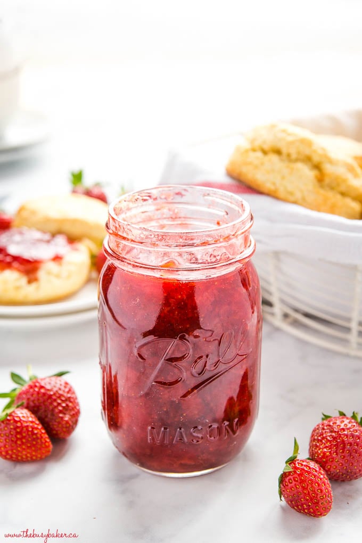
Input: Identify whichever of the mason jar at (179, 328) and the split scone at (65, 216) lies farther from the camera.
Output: the split scone
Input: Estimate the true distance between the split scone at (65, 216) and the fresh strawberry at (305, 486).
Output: about 11.7 inches
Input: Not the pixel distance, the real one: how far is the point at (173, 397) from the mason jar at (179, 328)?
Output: about 1.4 inches
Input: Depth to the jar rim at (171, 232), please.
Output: about 18.0 inches
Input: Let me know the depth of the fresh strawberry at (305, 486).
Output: about 18.2 inches
